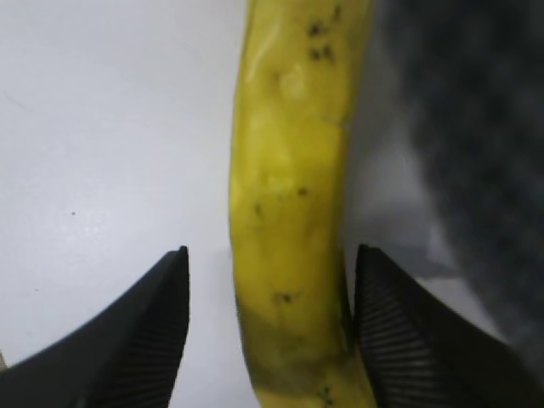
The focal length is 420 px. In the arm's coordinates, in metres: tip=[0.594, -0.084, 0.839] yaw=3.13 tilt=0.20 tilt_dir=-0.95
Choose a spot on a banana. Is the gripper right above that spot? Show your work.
Banana: pixel (304, 46)
Where the gripper would land: (269, 276)
Error right in the picture: about 0.009 m
Error up in the picture: about 0.062 m
Picture right, in the arm's axes = (cos(yaw), sin(yaw)) = (cos(3.13), sin(3.13)) = (-1.000, 0.012)
Picture up, in the arm's axes = (-sin(yaw), cos(yaw)) = (-0.012, -1.000)
Move = error right * picture right + error up * picture up = 0.009 * (-1.000, 0.012) + 0.062 * (-0.012, -1.000) = (-0.010, -0.062) m
Goal = tip + move = (0.594, -0.084) + (-0.010, -0.062) = (0.584, -0.146) m
Distance to move = sqrt((-0.010)^2 + (-0.062)^2) = 0.063 m
Lined up (within 0.02 m)? 0.063 >= 0.02, so no
